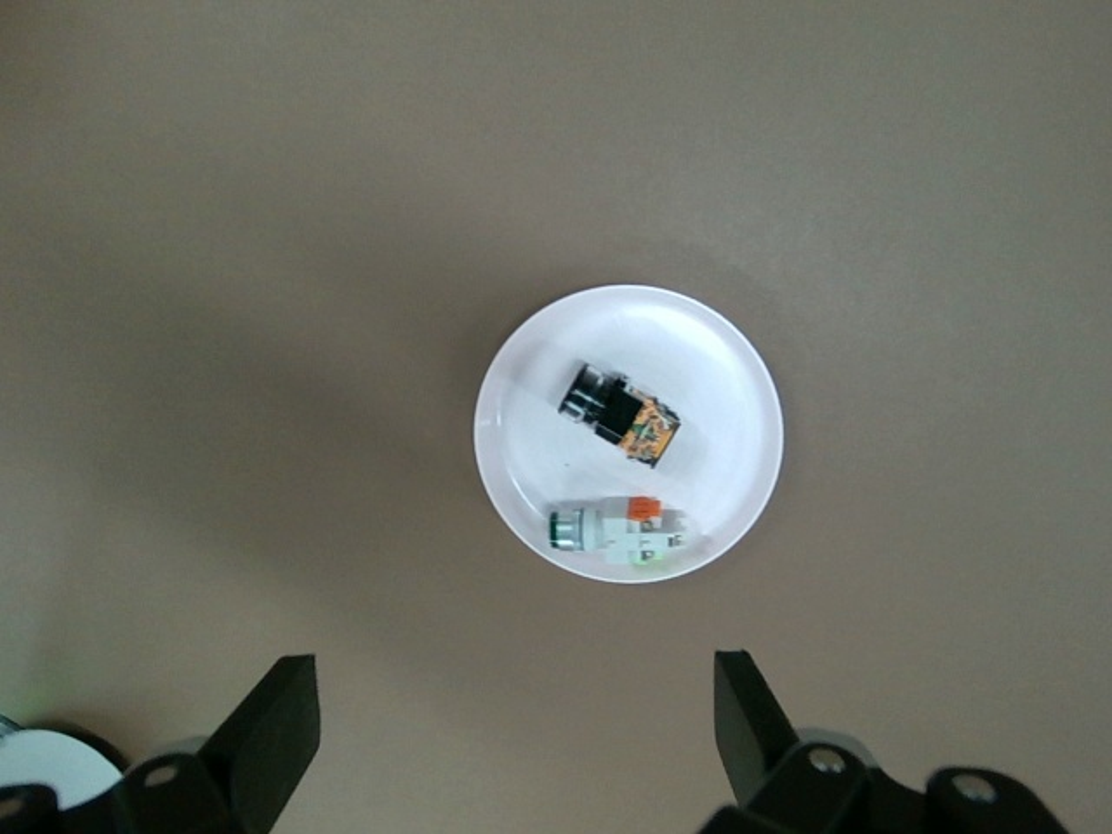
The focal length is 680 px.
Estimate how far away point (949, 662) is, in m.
0.42
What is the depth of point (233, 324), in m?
0.44
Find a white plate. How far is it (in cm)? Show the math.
Location: (542, 461)
Endpoints: (521, 326), (736, 541)
Size in the image = √((736 − 521)² + (541 − 326)²) = 304 px
Physical size ≈ 18.6 cm
Distance = focal length × physical size ÷ size in the image = 680 × 18.6 ÷ 304 = 41.6 cm
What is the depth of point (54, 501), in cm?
49.1
